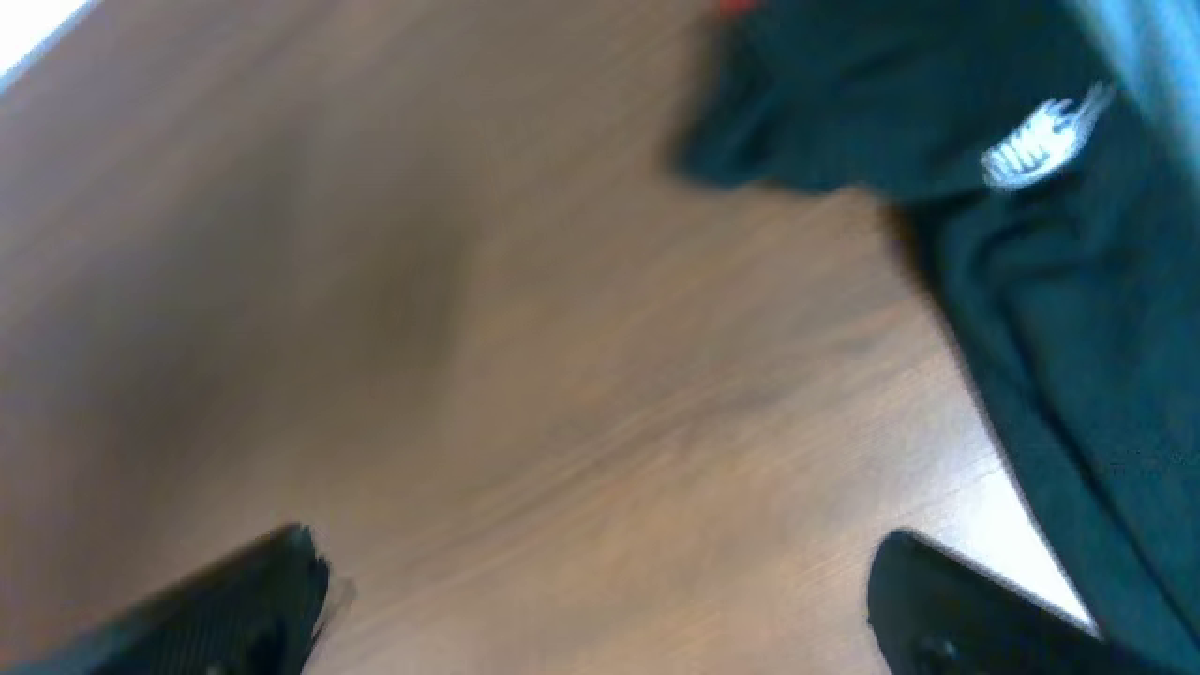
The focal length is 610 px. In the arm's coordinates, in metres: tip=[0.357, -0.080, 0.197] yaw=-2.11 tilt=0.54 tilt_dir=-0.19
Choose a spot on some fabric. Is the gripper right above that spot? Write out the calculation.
Fabric: pixel (872, 90)
Where the gripper would land: (680, 438)
Gap right in the image ~ 0.080 m
Gap up in the image ~ 0.146 m
Image right, in the arm's axes = (cos(yaw), sin(yaw)) = (cos(-2.11), sin(-2.11)) = (-0.513, -0.858)
Image up, in the arm's axes = (-sin(yaw), cos(yaw)) = (0.858, -0.513)
Move = gap right * image right + gap up * image up = 0.080 * (-0.513, -0.858) + 0.146 * (0.858, -0.513) = (0.084, -0.144) m
New position = tip + move = (0.357, -0.080) + (0.084, -0.144) = (0.441, -0.224) m
Length of the move = sqrt(0.084**2 + (-0.144)**2) = 0.167 m
Lined up (within 0.02 m)? 0.167 >= 0.02, so no
